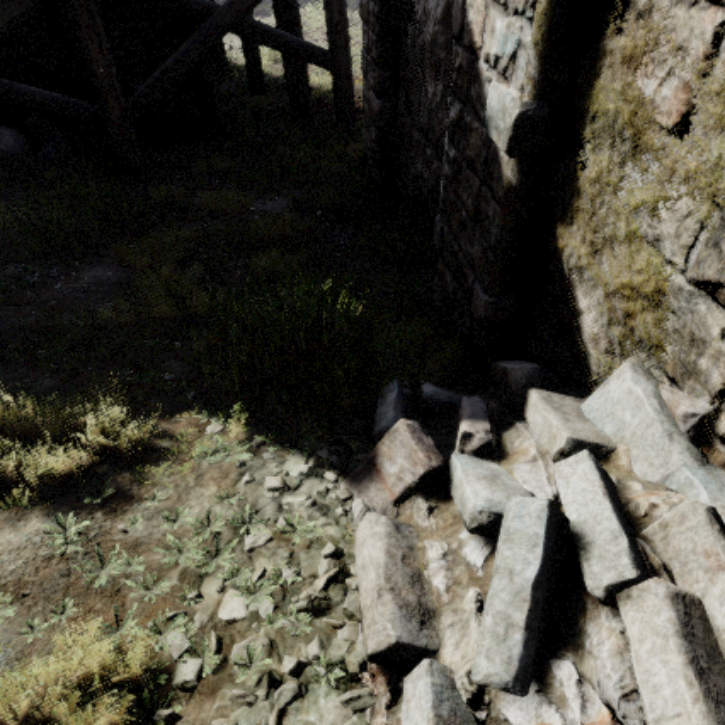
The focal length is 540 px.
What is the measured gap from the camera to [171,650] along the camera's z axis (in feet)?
7.14

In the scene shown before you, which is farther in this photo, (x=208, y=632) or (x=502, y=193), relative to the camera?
(x=502, y=193)

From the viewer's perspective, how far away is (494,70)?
3.62 m

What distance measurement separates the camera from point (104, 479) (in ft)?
10.5

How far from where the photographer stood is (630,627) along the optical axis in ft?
6.06

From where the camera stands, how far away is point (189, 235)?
762cm

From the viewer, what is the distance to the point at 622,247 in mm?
2990

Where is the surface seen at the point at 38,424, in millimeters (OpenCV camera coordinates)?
(-2242, 441, 3580)

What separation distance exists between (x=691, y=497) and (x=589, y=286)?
1441 millimetres

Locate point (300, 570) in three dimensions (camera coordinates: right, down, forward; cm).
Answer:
(-31, 103, 258)

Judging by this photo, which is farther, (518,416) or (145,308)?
(145,308)

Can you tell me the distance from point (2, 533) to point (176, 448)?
3.50ft

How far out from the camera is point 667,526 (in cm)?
214

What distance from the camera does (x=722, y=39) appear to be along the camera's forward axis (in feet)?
7.63

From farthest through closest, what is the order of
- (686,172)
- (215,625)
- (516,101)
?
1. (516,101)
2. (686,172)
3. (215,625)

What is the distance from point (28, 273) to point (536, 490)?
239 inches

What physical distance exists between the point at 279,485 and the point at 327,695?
1.26 m

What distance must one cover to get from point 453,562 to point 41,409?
2870 mm

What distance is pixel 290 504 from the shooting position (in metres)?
3.04

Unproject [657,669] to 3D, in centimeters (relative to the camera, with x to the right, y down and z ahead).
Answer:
(92, 97, 170)

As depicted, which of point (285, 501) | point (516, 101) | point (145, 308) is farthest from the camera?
point (145, 308)

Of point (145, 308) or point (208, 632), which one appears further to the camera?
point (145, 308)

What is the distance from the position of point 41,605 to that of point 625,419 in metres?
2.94
